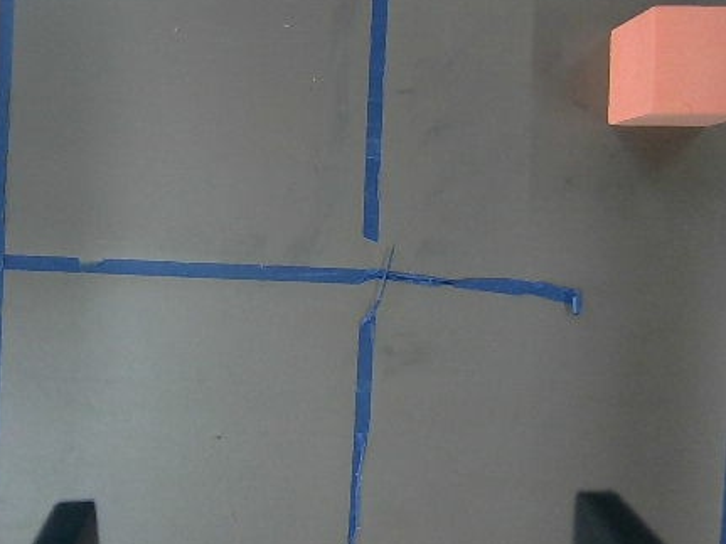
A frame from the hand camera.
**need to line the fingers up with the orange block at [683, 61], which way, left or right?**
right

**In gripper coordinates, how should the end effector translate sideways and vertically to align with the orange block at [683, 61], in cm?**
right: 21.4, up: 12.4

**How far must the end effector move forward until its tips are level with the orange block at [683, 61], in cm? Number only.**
29.1

